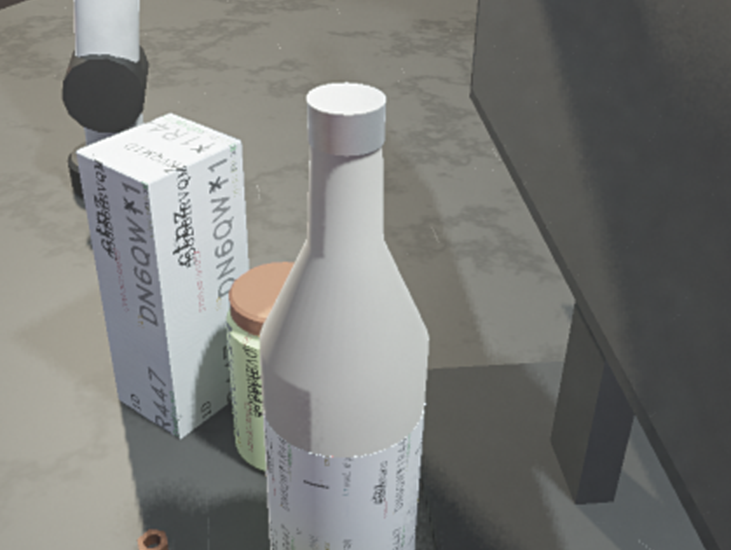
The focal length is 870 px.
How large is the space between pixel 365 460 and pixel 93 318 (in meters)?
0.393

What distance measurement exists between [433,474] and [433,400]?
0.225 ft

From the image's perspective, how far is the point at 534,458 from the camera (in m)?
0.574

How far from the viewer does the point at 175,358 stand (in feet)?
1.844

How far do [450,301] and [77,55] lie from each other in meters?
0.413

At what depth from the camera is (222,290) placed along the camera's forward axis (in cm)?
57.5

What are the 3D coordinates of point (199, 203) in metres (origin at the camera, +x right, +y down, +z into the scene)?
(-0.100, -0.043, 0.527)

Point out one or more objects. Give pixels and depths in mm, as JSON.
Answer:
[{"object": "nut", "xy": [152, 540], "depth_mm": 525}, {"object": "box", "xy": [168, 262], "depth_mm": 524}]

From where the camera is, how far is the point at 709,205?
1.087 feet

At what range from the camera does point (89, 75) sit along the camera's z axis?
31.09 inches

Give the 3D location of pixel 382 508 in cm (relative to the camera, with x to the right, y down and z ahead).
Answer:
(0.8, 10.8, 40.7)

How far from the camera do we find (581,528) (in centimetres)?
52.8

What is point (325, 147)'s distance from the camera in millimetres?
326

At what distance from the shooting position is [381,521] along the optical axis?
0.411 metres
